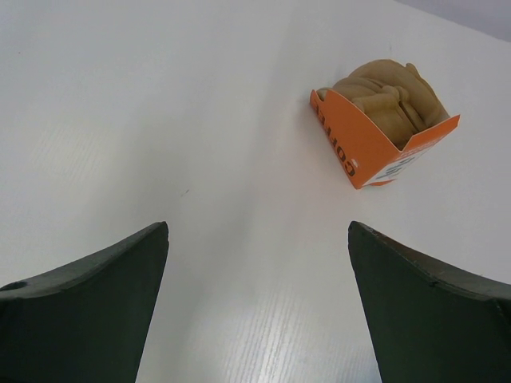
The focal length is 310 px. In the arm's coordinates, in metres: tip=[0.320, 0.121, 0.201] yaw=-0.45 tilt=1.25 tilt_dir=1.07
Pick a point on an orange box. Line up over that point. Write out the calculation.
Orange box: at (355, 152)
Going straight down, the gripper lands at: (236, 271)
Gap right in the image ~ 0.113 m
Gap up in the image ~ 0.109 m
Image right, in the arm's axes = (cos(yaw), sin(yaw)) = (cos(-0.45), sin(-0.45)) = (0.900, -0.435)
Image up, in the arm's axes = (-sin(yaw), cos(yaw)) = (0.435, 0.900)
Move = gap right * image right + gap up * image up = 0.113 * (0.900, -0.435) + 0.109 * (0.435, 0.900) = (0.149, 0.049) m
Target = tip + move = (0.320, 0.121) + (0.149, 0.049) = (0.469, 0.170) m
Distance to move = sqrt(0.149**2 + 0.049**2) = 0.157 m
Lined up before moving (within 0.02 m)? 0.157 >= 0.02, so no
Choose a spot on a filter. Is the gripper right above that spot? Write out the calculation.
Filter: at (391, 96)
Going straight down, the gripper lands at: (236, 271)
Gap right in the image ~ 0.127 m
Gap up in the image ~ 0.137 m
Image right, in the arm's axes = (cos(yaw), sin(yaw)) = (cos(-0.45), sin(-0.45)) = (0.900, -0.435)
Image up, in the arm's axes = (-sin(yaw), cos(yaw)) = (0.435, 0.900)
Move = gap right * image right + gap up * image up = 0.127 * (0.900, -0.435) + 0.137 * (0.435, 0.900) = (0.174, 0.068) m
Target = tip + move = (0.320, 0.121) + (0.174, 0.068) = (0.494, 0.189) m
Distance to move = sqrt(0.174**2 + 0.068**2) = 0.187 m
Lined up (within 0.02 m)? 0.187 >= 0.02, so no
